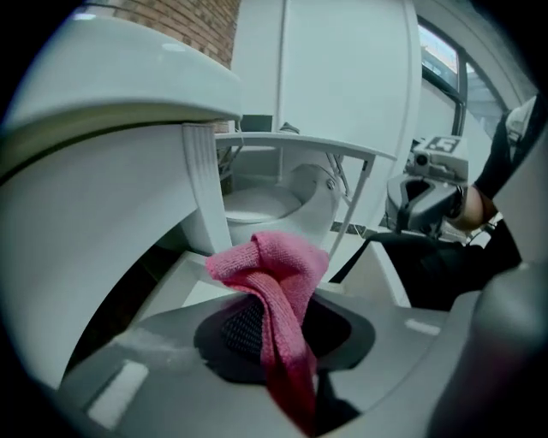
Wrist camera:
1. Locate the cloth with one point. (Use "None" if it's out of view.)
(x=276, y=295)
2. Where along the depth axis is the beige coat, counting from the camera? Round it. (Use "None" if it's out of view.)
None
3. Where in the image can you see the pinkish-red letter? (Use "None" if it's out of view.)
None
